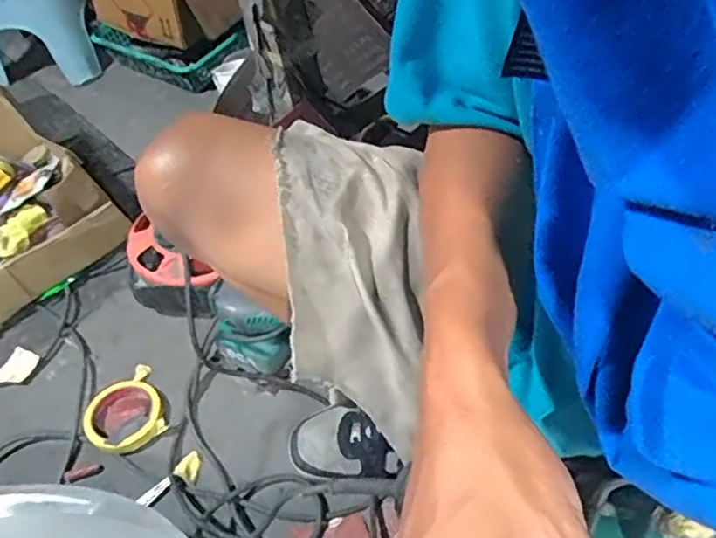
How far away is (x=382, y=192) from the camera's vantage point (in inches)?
17.69

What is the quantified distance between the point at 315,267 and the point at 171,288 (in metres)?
0.46

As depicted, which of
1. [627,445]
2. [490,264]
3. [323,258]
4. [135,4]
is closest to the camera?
[627,445]

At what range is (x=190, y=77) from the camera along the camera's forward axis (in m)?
1.22

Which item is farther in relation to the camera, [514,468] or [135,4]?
[135,4]

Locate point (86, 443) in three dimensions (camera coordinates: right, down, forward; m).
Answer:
(-0.350, 0.224, 0.791)

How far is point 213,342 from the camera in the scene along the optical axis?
0.82 meters

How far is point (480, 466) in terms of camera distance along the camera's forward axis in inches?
9.07

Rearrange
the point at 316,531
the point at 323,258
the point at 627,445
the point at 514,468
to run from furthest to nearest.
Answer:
the point at 316,531 → the point at 323,258 → the point at 627,445 → the point at 514,468

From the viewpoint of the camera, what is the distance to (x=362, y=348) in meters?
0.49

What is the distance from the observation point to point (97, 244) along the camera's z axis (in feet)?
3.11

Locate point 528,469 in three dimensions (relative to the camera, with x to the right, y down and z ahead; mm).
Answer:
(64, 75, 230)

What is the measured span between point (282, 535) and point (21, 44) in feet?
3.88

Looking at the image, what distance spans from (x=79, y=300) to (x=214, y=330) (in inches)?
10.74

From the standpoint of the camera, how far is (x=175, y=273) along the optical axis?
33.16 inches

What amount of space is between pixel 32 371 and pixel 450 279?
775 millimetres

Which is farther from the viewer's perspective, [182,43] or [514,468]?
[182,43]

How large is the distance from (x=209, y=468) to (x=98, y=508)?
0.20 metres

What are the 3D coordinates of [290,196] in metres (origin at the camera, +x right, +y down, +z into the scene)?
(-0.048, -0.052, 0.441)

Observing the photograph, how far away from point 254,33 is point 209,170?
0.28 meters

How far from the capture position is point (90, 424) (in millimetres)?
795

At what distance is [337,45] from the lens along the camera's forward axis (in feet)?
2.98

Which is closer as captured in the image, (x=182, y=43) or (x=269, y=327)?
(x=269, y=327)
